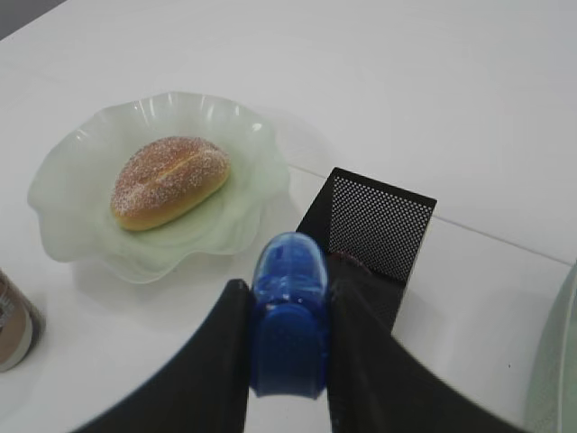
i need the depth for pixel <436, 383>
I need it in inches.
2.8
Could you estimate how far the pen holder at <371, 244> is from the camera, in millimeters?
340
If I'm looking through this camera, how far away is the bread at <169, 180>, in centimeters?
37.5
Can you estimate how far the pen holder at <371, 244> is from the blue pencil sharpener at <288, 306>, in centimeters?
25.1
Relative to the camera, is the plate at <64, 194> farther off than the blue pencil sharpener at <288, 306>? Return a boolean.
true
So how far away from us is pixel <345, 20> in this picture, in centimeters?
65.3
